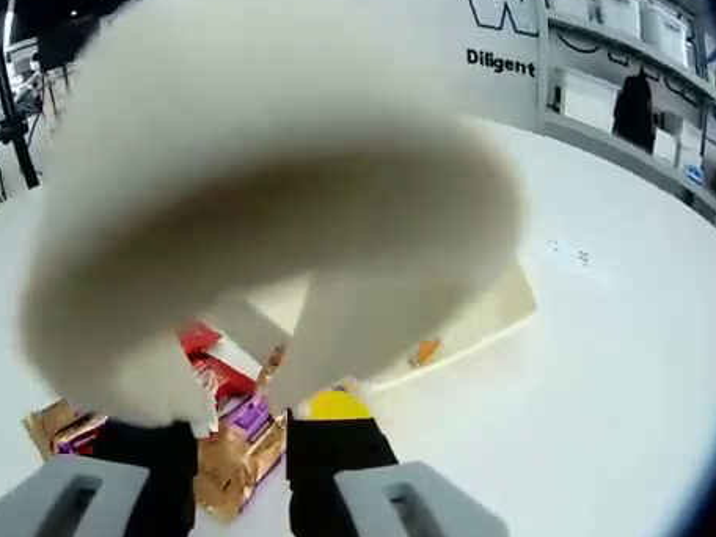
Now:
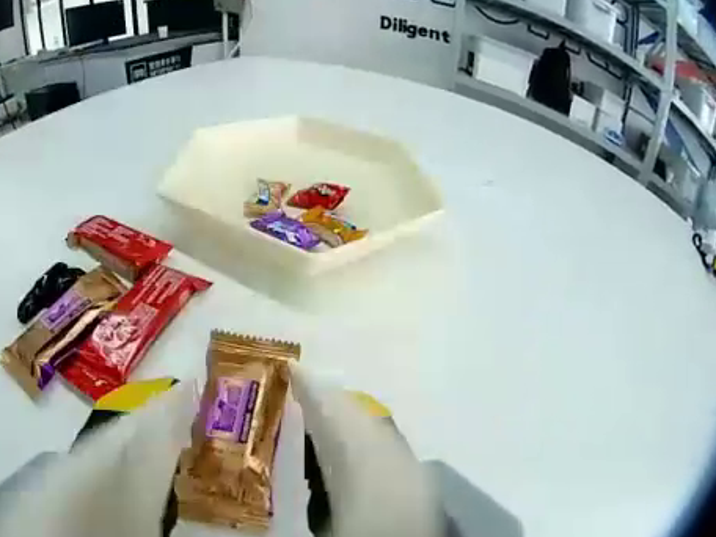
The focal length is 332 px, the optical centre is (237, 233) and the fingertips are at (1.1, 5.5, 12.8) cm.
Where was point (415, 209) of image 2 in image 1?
[510, 312]
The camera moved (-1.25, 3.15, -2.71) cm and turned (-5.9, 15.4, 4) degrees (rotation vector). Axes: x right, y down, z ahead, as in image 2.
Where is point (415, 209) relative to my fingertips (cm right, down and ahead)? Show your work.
Match in image 1: (510, 312)
Lens distortion: too large to triangulate
Estimated depth ≈ 22.1 cm
Right of the camera ≈ 13.2 cm
Down from the camera ≈ -1.8 cm
Offset = (right, down, depth) - fingertips = (13.2, -1.8, 22.1) - (1.1, 5.5, 12.8) = (12.1, -7.3, 9.3) cm
Between the fingers? no
